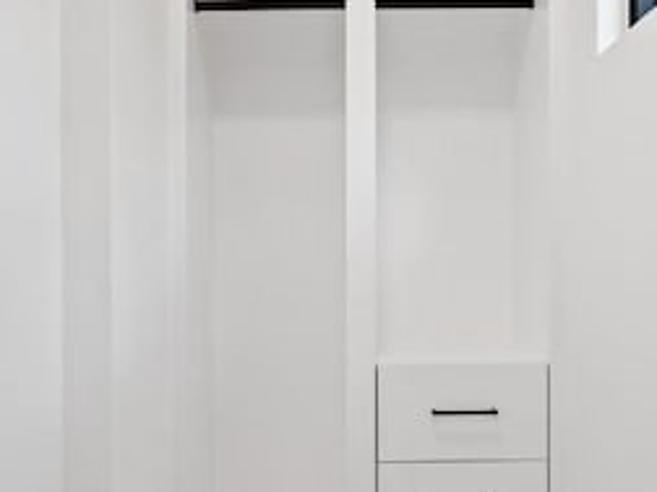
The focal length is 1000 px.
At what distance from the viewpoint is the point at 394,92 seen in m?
2.96

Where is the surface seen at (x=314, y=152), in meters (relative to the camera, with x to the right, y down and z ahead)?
(-0.04, -0.28, 2.95)

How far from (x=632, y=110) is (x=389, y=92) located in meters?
1.21

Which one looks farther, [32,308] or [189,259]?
[189,259]

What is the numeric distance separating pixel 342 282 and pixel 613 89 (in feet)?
3.96

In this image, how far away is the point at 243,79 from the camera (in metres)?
2.94

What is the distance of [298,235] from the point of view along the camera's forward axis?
2.96 meters

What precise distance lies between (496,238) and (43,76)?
1.64 m

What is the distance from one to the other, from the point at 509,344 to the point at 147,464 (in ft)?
4.03

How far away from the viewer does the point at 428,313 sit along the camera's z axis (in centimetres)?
298

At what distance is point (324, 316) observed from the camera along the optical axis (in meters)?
2.96

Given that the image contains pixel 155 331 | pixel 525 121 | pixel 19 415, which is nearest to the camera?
pixel 19 415

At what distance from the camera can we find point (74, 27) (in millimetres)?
1807

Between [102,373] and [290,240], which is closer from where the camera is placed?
[102,373]

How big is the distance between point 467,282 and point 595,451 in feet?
3.10

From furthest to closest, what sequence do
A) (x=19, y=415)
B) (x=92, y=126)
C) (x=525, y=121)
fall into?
(x=525, y=121) → (x=92, y=126) → (x=19, y=415)

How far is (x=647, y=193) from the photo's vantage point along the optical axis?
173cm

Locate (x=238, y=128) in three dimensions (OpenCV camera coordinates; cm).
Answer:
(-26, -34, 295)

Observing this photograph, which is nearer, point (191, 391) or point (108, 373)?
point (108, 373)

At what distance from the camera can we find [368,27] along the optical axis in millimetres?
2494

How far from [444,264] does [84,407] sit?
1.44 meters

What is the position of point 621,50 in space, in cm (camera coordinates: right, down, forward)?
(56, -37, 190)

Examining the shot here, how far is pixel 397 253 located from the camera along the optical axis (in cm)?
298
